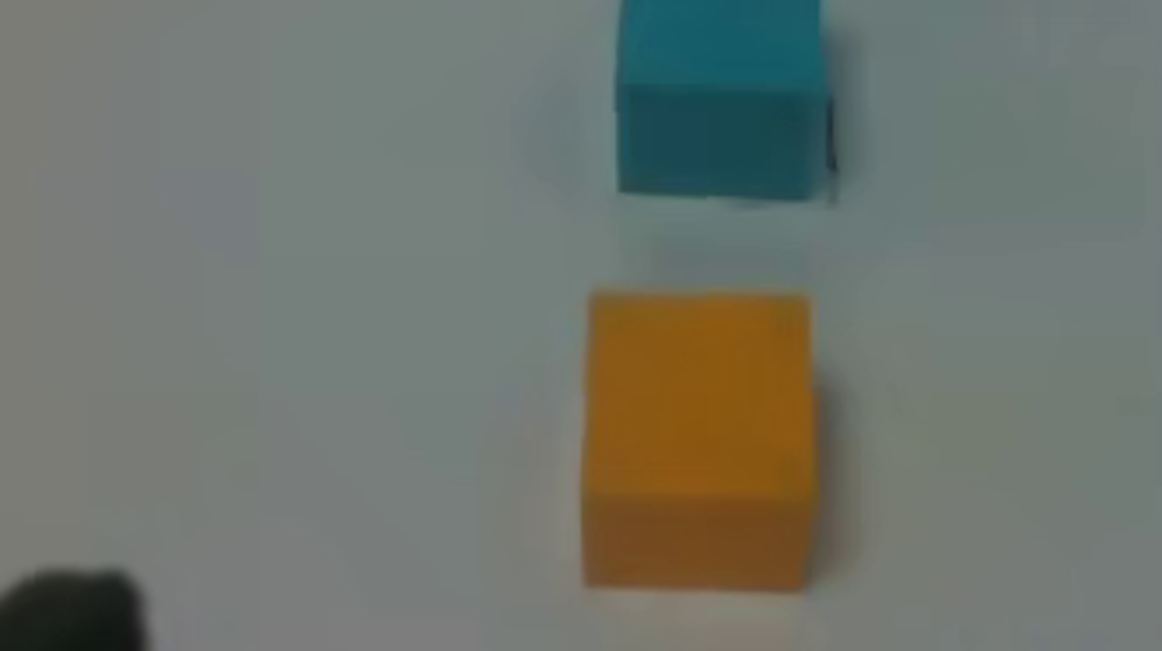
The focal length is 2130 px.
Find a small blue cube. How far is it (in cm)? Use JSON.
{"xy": [726, 61], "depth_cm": 41.7}
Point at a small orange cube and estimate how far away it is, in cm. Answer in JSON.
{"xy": [701, 439], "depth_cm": 36.8}
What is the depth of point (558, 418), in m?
0.412
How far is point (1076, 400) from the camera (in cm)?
41.6
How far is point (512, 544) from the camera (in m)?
0.395
